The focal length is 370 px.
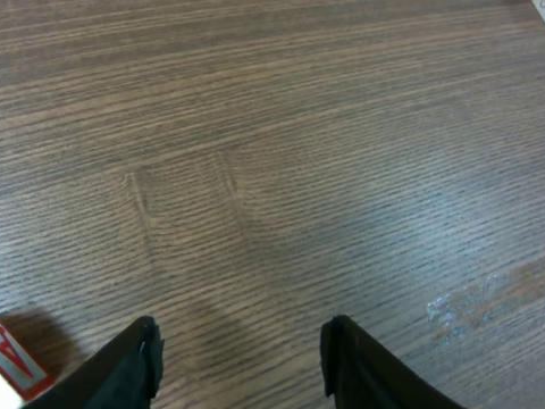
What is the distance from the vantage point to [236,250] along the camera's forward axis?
0.142 metres

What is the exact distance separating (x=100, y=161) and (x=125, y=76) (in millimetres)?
38

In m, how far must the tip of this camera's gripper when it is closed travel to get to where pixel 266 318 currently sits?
0.045

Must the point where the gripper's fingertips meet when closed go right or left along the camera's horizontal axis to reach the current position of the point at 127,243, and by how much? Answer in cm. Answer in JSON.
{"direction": "left", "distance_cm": 4.5}

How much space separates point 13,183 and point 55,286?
40mm

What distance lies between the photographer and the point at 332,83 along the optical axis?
6.94 inches

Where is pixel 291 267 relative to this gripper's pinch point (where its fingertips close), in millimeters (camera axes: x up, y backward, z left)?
(9, -52, -15)

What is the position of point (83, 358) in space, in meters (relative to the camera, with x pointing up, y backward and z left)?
(-0.051, -0.117, 0.062)

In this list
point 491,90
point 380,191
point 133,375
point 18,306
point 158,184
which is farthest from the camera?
point 491,90

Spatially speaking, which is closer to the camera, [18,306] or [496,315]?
[18,306]

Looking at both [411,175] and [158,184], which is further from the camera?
[411,175]

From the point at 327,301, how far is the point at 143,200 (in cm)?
8.2

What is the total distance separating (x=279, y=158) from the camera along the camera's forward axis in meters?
0.158

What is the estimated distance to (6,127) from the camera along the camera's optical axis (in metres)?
0.128

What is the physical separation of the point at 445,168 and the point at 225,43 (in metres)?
0.120

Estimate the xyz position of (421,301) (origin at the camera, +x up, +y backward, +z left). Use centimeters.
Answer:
(-4.1, -16.0, -6.3)

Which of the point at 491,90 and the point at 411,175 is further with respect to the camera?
the point at 491,90

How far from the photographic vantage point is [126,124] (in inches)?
5.57

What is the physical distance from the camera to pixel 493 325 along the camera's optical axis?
16.8 cm

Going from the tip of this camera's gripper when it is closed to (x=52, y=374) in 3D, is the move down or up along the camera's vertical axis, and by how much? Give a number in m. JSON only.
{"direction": "down", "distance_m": 0.021}

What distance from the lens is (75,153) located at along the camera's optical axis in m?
0.133

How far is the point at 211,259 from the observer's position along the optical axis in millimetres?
138

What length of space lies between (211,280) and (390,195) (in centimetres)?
8.8

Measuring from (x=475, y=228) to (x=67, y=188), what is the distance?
0.582ft

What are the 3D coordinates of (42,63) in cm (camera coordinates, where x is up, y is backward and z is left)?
(5.6, -13.8, 9.0)

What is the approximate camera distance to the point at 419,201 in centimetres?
17.3

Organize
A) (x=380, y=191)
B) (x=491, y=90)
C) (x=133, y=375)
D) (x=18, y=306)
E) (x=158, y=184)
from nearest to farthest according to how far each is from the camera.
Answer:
(x=133, y=375)
(x=18, y=306)
(x=158, y=184)
(x=380, y=191)
(x=491, y=90)
